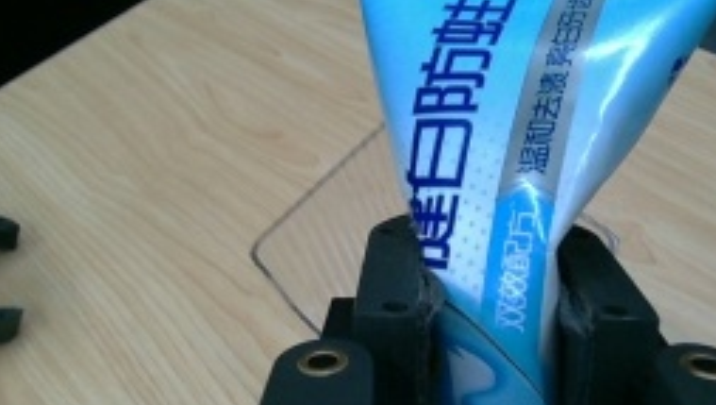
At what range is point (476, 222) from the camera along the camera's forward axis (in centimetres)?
8.4

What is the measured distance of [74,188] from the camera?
1.496 ft

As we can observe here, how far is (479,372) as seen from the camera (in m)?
0.082

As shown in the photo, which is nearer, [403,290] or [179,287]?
[403,290]

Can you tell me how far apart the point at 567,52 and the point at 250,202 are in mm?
342

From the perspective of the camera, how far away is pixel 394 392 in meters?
0.078

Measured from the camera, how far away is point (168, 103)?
1.630 feet

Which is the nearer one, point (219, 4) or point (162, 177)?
point (162, 177)

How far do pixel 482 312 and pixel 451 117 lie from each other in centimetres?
2.7

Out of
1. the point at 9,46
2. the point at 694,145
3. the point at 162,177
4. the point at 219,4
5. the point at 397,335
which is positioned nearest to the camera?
the point at 397,335

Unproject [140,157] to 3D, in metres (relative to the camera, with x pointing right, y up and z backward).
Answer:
(-0.153, 0.031, -0.463)

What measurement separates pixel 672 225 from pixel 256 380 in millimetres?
243

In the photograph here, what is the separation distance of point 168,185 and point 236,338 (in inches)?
5.52

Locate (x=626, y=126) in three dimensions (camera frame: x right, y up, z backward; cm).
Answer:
(3.7, 1.1, -8.1)

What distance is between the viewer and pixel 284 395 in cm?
6.7

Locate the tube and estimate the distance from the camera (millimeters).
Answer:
[510, 174], 83 millimeters

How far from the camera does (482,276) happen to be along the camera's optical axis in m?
0.083

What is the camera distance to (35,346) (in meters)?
0.374
